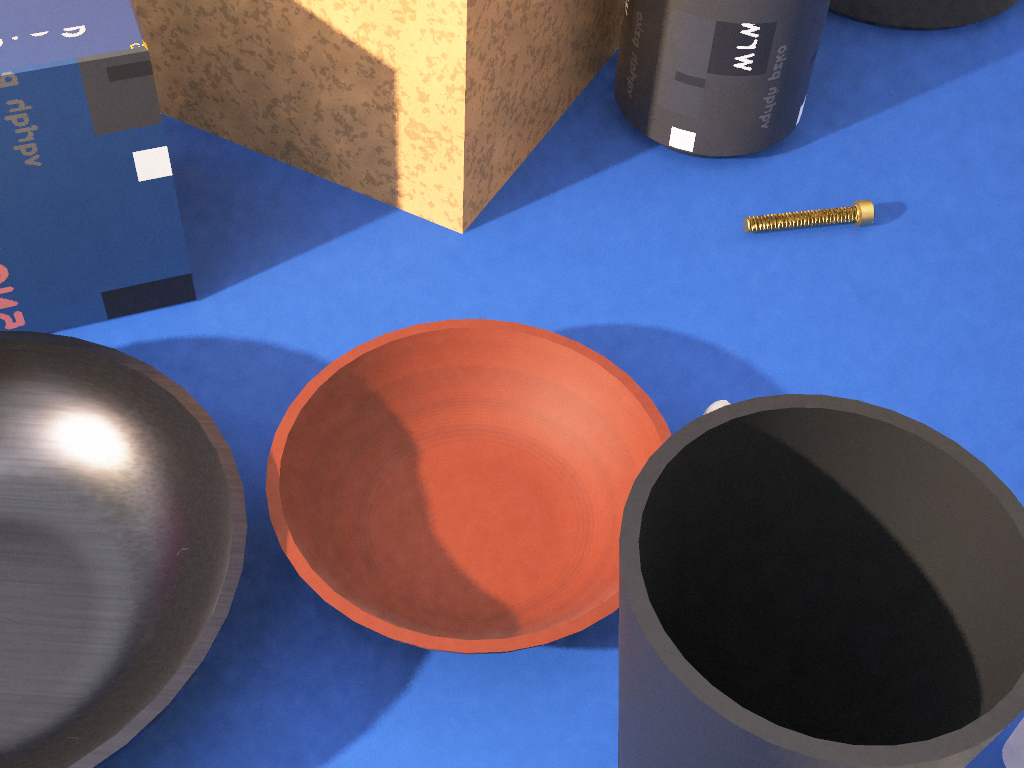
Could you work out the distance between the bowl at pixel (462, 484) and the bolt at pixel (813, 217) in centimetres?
14.3 centimetres

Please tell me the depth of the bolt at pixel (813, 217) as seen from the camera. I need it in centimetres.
39.9 centimetres

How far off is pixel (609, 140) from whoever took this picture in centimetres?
42.8 centimetres

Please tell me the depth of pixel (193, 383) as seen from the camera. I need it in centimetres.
35.4 centimetres

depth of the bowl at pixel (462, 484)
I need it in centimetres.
33.1 centimetres

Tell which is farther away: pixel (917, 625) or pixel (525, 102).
Pixel (525, 102)

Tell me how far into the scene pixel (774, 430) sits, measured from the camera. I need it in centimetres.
22.8 centimetres

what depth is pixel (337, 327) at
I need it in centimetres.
36.9 centimetres

